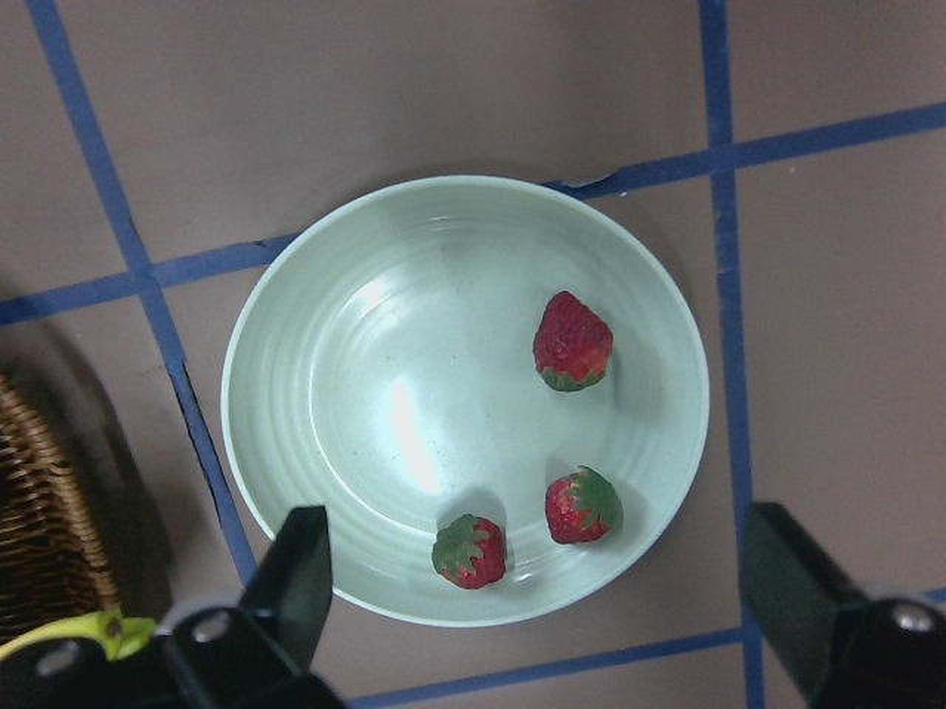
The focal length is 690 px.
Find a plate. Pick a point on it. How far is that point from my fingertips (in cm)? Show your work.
Where the fingertips would meet: pixel (535, 520), depth ≈ 15.9 cm
Plate: pixel (386, 399), depth ≈ 29.4 cm
Ahead = object depth - fingertip depth = 29.4 - 15.9 = 13.5 cm
Right of the fingertips ≈ -5.4 cm
Down from the fingertips ≈ -1.9 cm
Total distance = sqrt(ahead^2 + right^2 + down^2) = sqrt(13.5^2 + (-5.4)^2 + (-1.9)^2) = 14.7 cm
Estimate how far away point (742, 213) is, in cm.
28.0
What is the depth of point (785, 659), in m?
0.122
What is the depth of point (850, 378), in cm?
30.5
